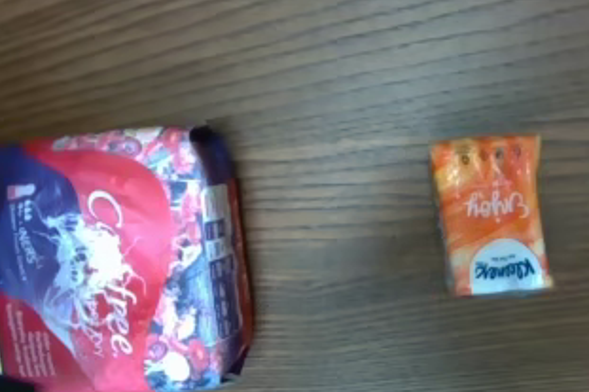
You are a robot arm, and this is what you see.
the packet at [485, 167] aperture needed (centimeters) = 5
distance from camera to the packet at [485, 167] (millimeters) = 289
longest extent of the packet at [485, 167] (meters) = 0.07
